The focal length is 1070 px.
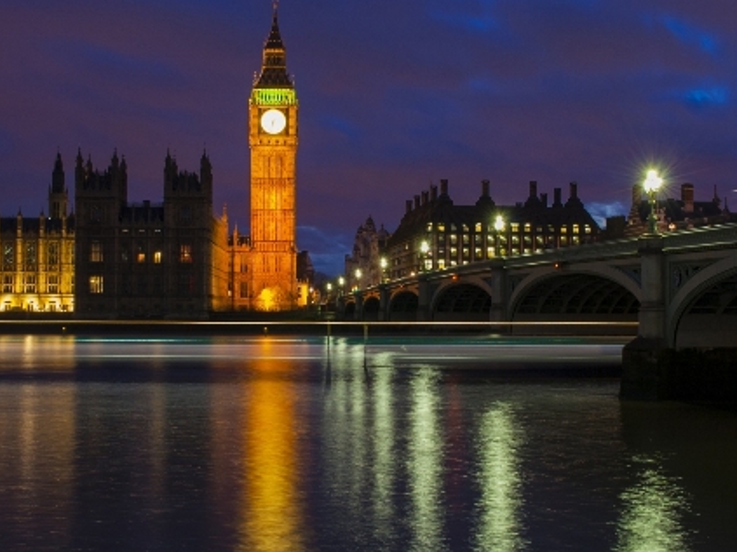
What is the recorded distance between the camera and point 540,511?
599 inches

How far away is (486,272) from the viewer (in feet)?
203

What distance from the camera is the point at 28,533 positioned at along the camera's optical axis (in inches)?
532

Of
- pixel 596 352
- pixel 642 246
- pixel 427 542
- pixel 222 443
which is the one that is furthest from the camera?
pixel 596 352

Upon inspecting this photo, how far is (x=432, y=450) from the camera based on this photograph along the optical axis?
70.5ft

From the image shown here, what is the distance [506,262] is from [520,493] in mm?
40457

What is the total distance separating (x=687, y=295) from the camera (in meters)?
33.5

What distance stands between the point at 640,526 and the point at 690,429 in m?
12.1

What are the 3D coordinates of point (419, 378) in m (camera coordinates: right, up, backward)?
(1.96, -3.99, -41.51)

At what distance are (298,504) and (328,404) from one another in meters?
15.3

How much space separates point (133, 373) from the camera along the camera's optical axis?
43826 mm

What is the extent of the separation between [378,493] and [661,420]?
12757 millimetres

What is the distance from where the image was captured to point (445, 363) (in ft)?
170

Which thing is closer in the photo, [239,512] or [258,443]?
[239,512]

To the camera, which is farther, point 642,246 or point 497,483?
point 642,246

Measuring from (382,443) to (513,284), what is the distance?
36.4m

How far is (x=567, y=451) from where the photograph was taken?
839 inches

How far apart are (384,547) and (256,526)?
204 centimetres

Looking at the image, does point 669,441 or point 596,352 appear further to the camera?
point 596,352

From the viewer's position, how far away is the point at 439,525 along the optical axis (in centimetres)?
1423

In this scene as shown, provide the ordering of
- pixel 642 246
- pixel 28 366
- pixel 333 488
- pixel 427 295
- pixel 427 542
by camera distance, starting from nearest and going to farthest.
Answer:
pixel 427 542, pixel 333 488, pixel 642 246, pixel 28 366, pixel 427 295

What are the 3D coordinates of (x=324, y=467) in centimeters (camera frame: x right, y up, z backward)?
(-78, -345, -1925)

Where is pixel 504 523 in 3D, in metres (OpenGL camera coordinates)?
(1.83, -3.33, -14.38)
